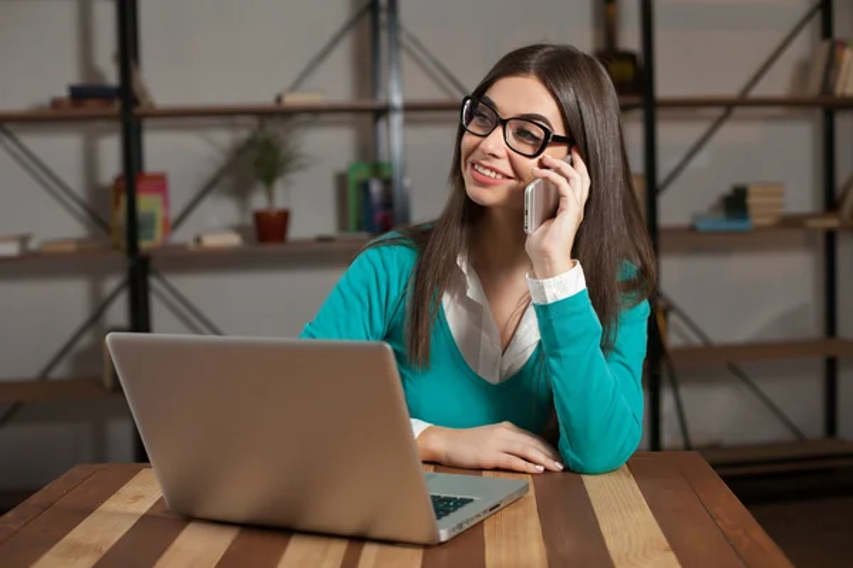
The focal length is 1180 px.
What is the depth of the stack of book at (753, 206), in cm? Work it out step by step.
Edge pixels: (722, 204), (783, 204)
Actual size ≈ 21.6 cm
Size in pixels = 783 - 722 = 61 px
Depth = focal length * actual size / size in pixels = 1180 * 21.6 / 61 = 417.8 cm
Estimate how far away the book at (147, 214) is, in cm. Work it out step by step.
Edge pixels: (143, 172), (143, 247)
Actual size ≈ 24.9 cm
Size in pixels = 247 - 172 = 75 px
Depth = focal length * actual size / size in pixels = 1180 * 24.9 / 75 = 391.8 cm
